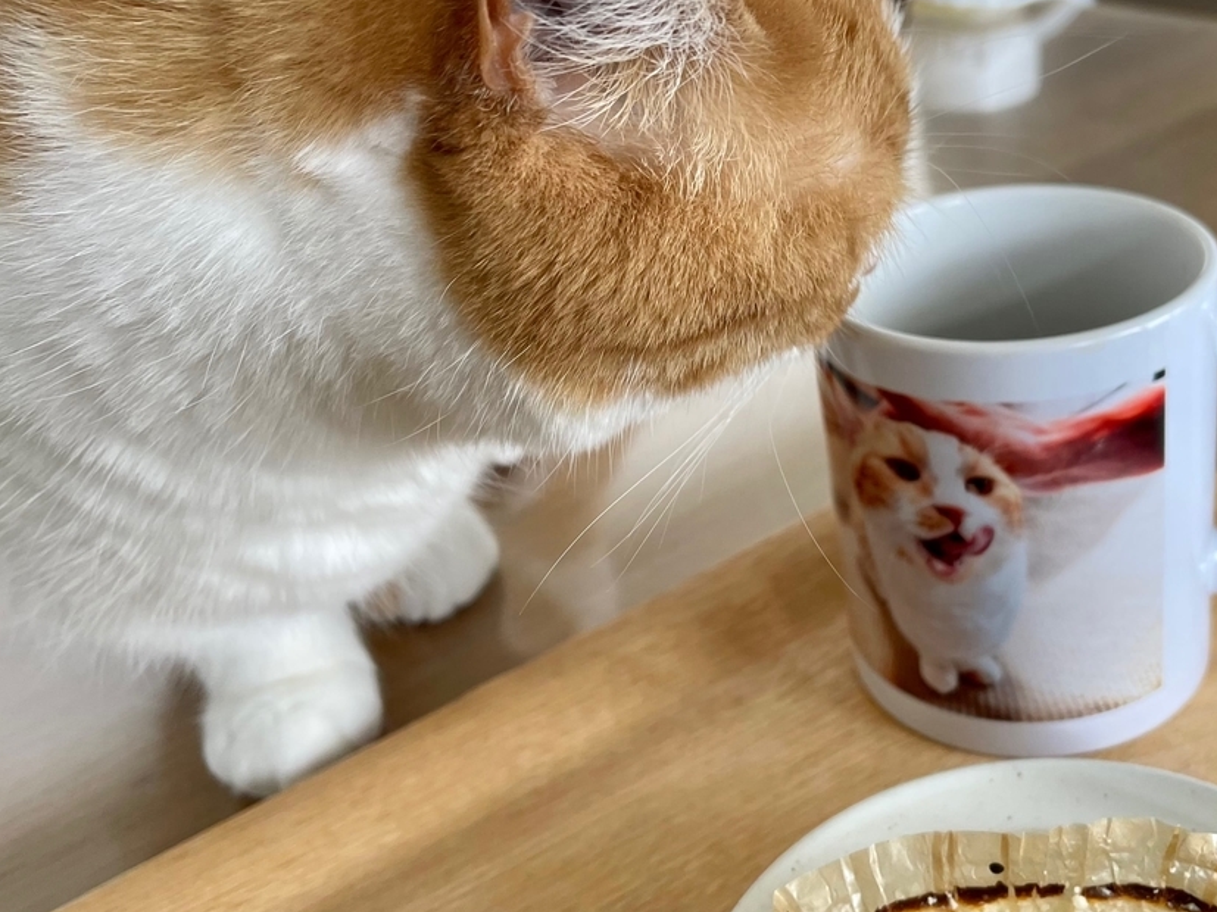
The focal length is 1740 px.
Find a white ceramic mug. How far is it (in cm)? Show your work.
Location: (1060, 462)
Opposite edges: (995, 747), (1127, 197)
Span in pixels = √((1127 − 995)² + (747 − 197)²) = 566 px
Actual span ≈ 11.5 cm
Depth = focal length × actual span / span in pixels = 1740 × 11.5 / 566 = 35.4 cm
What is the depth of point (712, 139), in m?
0.315
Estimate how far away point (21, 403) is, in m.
0.342
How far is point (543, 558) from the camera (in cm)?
48.3
